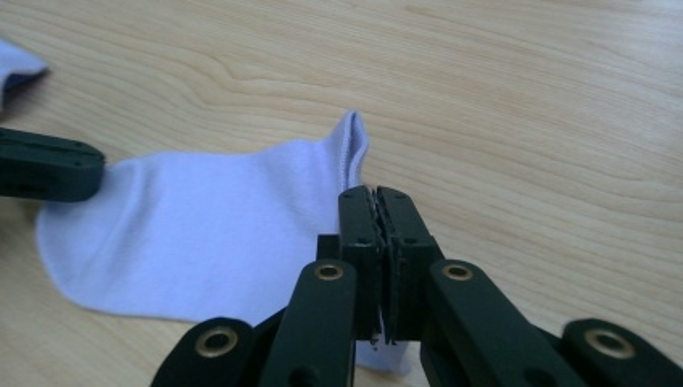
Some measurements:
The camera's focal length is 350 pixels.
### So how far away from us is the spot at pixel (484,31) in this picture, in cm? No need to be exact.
~22 cm.

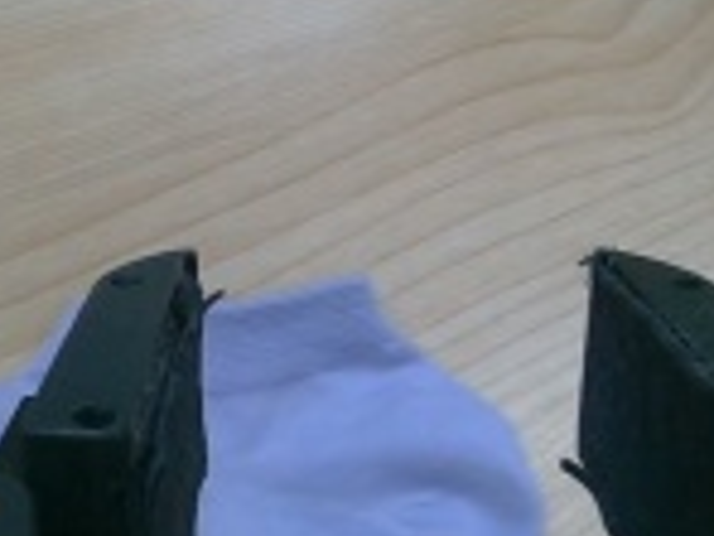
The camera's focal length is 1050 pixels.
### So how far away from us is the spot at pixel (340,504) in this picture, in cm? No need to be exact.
~18 cm.

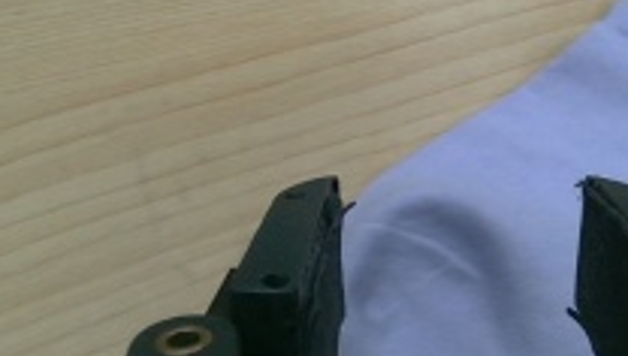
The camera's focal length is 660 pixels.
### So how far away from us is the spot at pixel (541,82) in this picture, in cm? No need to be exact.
~19 cm.

